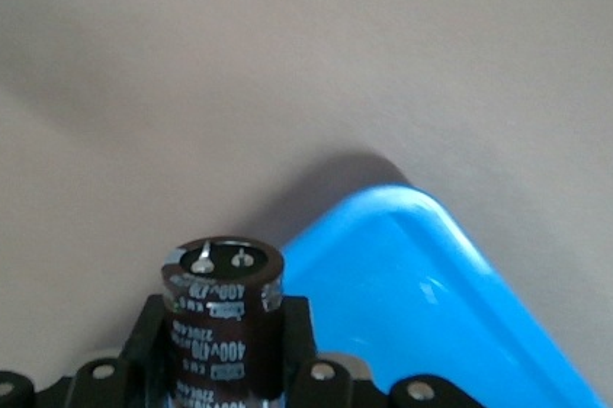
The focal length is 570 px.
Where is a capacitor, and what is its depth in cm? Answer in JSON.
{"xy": [222, 282], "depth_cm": 13.0}
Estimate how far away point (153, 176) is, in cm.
29.1
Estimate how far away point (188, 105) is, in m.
0.283
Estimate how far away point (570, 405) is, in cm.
32.1
